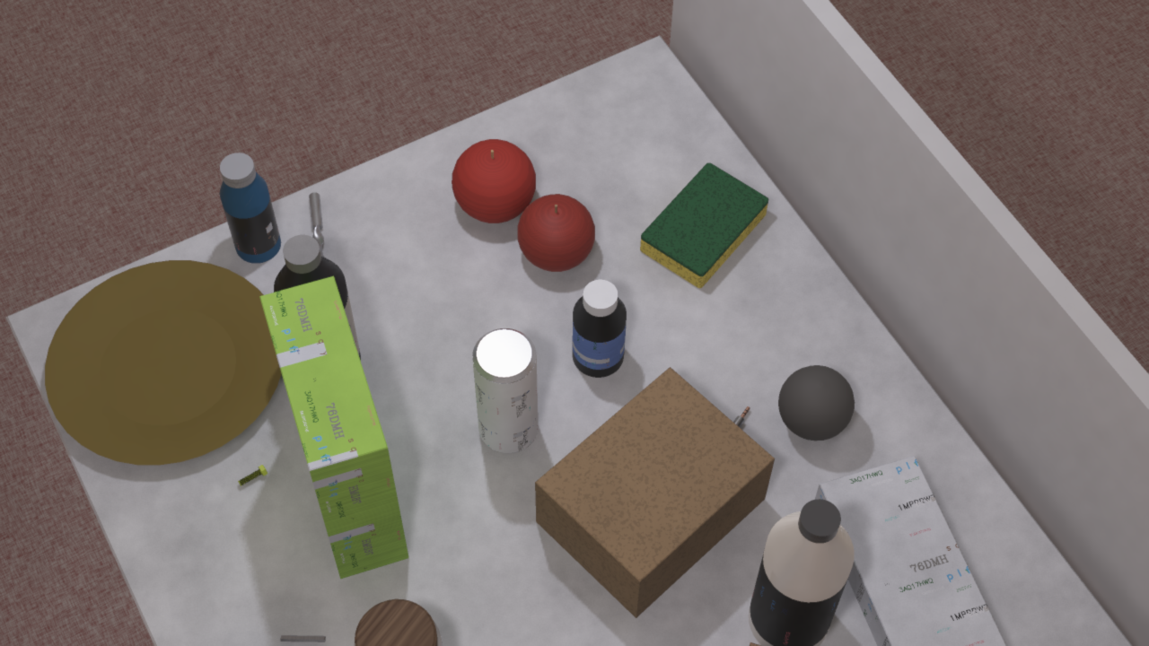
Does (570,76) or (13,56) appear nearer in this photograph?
(570,76)

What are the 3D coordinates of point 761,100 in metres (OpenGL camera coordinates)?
(0.183, 0.219, -1.625)

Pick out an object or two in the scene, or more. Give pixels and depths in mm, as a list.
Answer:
- can (506, 389): 1368 mm

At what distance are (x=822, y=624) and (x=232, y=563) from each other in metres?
0.500

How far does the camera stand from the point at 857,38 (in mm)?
1439

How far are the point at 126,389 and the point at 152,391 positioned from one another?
2.4 centimetres

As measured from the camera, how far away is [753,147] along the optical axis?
169.0cm

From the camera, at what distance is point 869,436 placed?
1.482 m

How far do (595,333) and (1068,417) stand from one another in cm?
40.3

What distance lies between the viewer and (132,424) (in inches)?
58.12

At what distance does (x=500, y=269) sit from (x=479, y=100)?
1.324m

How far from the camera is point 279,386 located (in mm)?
1505

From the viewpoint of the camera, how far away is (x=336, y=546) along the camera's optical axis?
4.435 ft

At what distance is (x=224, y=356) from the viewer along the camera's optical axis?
151.6 centimetres

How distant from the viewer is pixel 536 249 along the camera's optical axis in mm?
1527

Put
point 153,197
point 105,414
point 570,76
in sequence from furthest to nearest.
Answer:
point 153,197 > point 570,76 > point 105,414

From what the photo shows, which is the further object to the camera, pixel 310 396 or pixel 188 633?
pixel 188 633

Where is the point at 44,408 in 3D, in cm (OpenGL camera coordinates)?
(-80.9, -13.1, -253.1)
